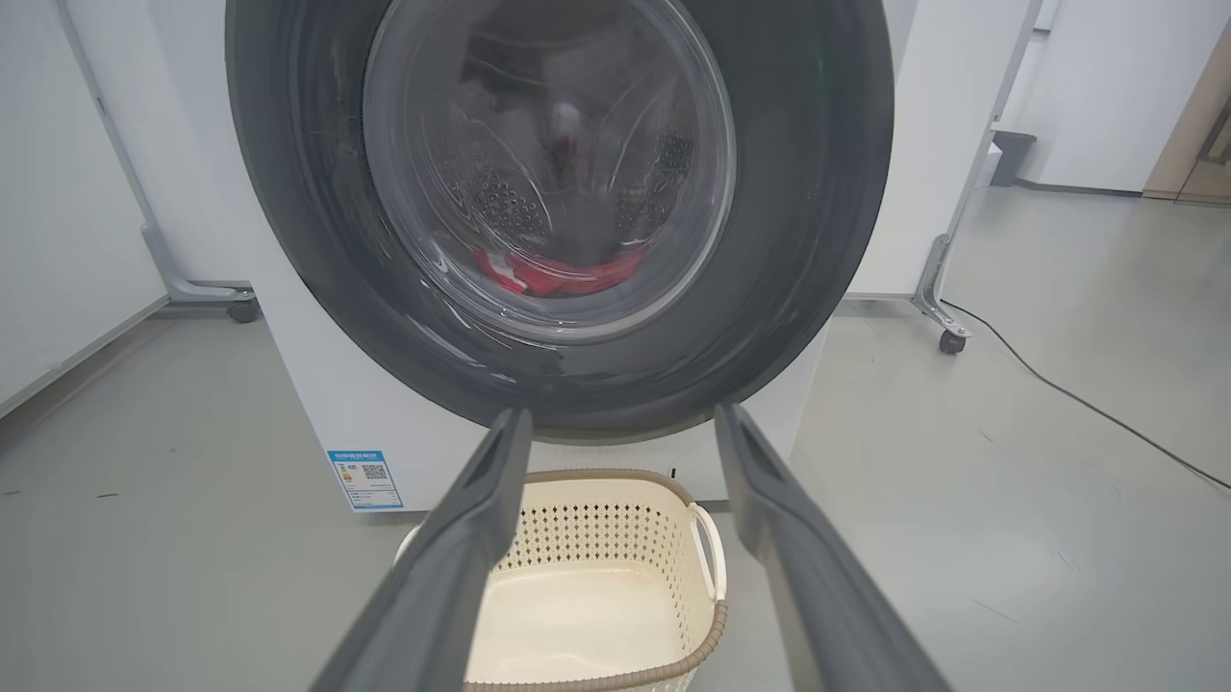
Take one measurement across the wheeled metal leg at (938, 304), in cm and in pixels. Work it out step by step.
Actual size: about 22.9 cm
Edge pixels: (928, 255), (948, 353)
Apparent size = sqrt((948 - 928)^2 + (353 - 255)^2) = 100 px
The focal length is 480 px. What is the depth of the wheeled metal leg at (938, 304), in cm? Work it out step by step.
Depth = focal length * actual size / apparent size = 480 * 22.9 / 100 = 109.9 cm
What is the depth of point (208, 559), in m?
0.572
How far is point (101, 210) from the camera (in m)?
0.871
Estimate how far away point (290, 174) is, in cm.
36.5
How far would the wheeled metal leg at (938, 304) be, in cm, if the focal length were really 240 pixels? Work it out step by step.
Depth = focal length * actual size / apparent size = 240 * 22.9 / 100 = 55.0 cm
